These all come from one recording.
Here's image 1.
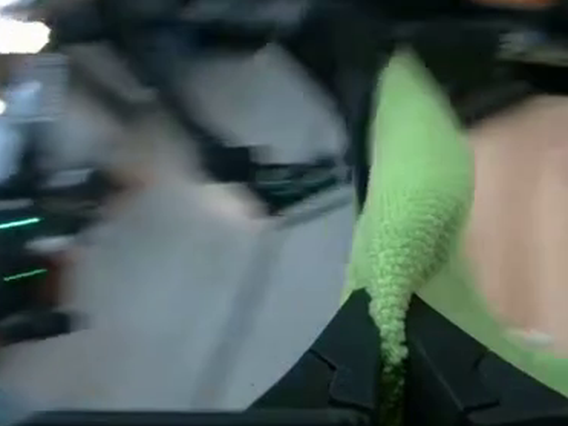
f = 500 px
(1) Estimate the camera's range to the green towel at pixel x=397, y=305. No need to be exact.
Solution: 9 centimetres
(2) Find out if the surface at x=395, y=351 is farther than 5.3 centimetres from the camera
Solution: yes
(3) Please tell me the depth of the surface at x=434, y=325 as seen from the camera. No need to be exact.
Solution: 8 centimetres
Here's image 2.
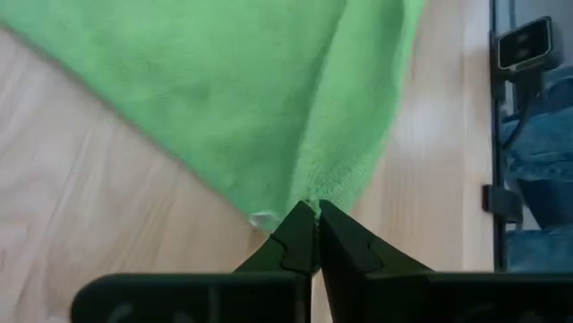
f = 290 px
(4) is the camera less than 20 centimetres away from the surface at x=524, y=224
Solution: no
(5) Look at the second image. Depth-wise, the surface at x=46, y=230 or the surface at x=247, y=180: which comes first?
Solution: the surface at x=46, y=230
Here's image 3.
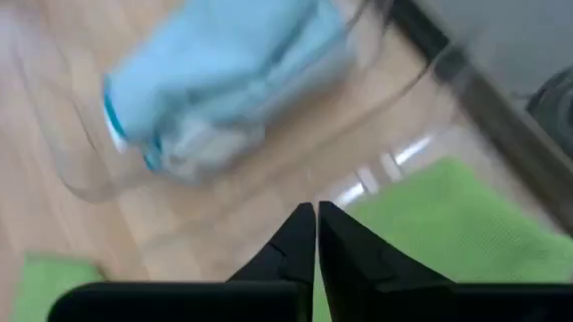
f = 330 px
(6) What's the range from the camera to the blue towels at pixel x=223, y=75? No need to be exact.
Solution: 24 centimetres
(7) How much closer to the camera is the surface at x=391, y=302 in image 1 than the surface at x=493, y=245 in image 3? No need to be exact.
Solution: 13 centimetres
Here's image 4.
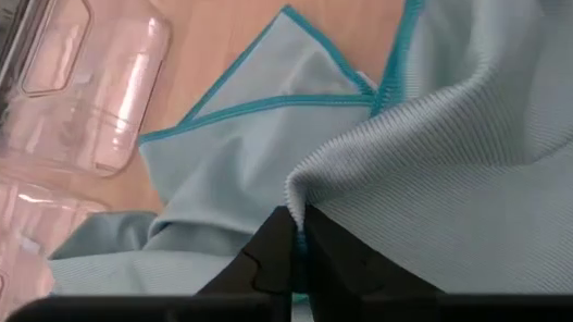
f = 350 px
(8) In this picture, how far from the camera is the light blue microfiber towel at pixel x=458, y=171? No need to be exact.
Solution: 13 centimetres
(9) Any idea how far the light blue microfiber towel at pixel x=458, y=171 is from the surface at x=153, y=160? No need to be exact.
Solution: 18 centimetres
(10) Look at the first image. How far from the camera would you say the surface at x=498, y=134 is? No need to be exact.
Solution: 54 centimetres
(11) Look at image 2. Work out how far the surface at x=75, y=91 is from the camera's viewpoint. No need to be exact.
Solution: 14 centimetres
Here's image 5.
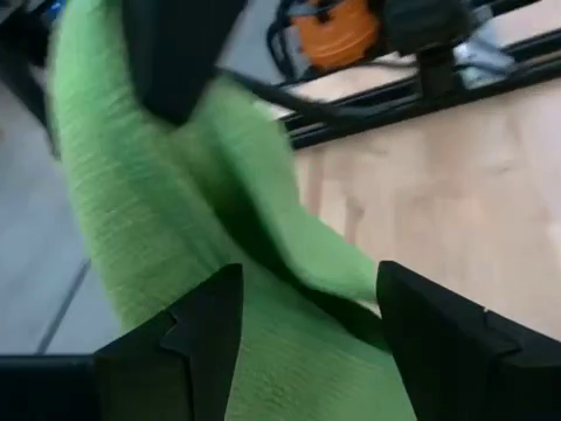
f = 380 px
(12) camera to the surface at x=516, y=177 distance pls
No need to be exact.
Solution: 41 centimetres
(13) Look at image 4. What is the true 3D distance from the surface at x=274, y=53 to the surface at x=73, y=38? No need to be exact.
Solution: 26 centimetres
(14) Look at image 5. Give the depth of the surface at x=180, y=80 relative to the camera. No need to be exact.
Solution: 8 centimetres
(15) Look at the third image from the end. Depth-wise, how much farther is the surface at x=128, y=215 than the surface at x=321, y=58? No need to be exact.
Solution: 8 centimetres
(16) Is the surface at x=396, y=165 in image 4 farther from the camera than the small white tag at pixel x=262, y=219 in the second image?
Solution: no
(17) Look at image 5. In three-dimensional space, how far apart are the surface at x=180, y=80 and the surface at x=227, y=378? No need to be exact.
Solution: 7 centimetres
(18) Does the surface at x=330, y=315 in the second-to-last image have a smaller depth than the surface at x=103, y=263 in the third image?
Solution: yes
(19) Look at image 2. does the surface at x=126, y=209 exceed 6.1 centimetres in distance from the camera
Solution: yes
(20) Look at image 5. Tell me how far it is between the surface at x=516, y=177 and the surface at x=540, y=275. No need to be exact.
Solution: 12 centimetres
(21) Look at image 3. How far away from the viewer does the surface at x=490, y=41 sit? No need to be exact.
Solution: 25 centimetres
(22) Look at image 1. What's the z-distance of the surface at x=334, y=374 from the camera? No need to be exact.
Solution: 7 centimetres
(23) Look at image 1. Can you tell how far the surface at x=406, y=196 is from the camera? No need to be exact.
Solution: 11 centimetres
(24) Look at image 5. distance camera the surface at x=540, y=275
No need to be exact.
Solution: 34 centimetres
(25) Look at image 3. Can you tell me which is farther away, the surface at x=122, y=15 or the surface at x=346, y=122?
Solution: the surface at x=122, y=15
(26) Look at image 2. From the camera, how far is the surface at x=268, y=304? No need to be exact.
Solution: 4 centimetres
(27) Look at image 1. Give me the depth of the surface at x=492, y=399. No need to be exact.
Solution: 6 centimetres
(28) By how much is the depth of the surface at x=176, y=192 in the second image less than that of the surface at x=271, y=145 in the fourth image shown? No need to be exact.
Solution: 5 centimetres
